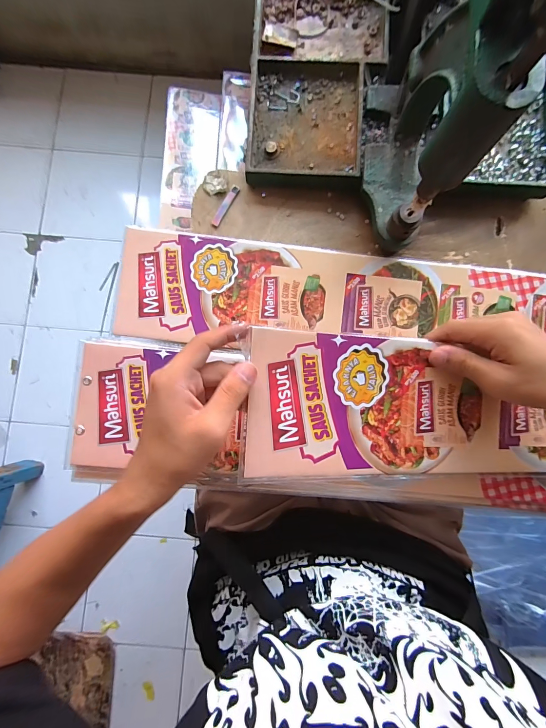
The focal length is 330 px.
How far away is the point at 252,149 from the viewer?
0.386m

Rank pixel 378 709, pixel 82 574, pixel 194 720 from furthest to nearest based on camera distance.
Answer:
1. pixel 82 574
2. pixel 194 720
3. pixel 378 709

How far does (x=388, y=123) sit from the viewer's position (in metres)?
0.382

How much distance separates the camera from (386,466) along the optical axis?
0.999 feet

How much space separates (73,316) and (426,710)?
51.97 inches

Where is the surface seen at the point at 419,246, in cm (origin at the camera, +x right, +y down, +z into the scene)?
(17.8, -14.2, 39.5)

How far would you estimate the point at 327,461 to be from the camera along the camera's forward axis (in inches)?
11.50

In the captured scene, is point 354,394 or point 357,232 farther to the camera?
point 357,232

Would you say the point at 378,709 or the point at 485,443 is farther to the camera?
the point at 485,443

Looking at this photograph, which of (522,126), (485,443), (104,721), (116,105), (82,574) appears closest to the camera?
(82,574)

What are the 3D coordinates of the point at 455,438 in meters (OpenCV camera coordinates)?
(0.180, 0.073, 0.321)

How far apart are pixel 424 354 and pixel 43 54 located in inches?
70.68

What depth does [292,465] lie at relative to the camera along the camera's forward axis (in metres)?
0.284

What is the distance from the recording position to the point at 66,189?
120.3cm

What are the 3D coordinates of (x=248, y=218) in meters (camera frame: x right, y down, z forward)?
(-0.030, -0.176, 0.393)

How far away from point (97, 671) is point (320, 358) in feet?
4.359

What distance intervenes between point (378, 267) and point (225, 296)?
18.3 cm

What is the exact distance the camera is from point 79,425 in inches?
13.28

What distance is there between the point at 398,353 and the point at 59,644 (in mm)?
1348

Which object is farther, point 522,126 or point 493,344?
point 522,126

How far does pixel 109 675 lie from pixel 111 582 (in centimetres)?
27.6

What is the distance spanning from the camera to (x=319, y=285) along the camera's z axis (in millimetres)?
386

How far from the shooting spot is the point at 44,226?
3.916ft
